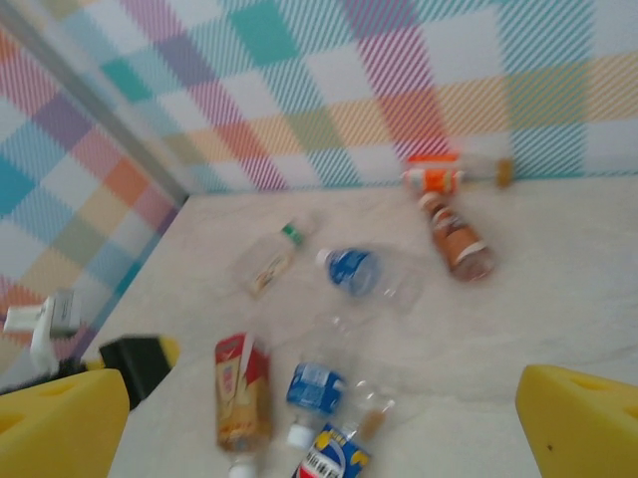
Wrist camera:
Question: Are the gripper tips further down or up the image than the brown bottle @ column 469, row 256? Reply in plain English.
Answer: The gripper tips are further down in the image.

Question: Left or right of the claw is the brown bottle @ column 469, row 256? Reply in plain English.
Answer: Right, I think.

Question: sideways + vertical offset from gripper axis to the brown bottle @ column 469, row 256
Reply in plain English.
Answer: It's 0.183 metres right and 0.153 metres down in the gripper's frame.

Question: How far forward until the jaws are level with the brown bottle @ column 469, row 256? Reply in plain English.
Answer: About 0.347 metres.

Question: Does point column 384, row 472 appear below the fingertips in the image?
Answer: Yes.

